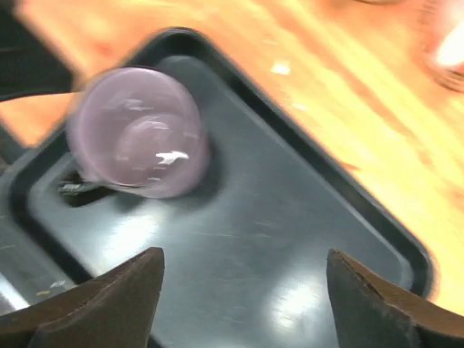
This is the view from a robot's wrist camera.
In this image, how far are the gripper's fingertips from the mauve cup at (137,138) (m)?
0.206 m.

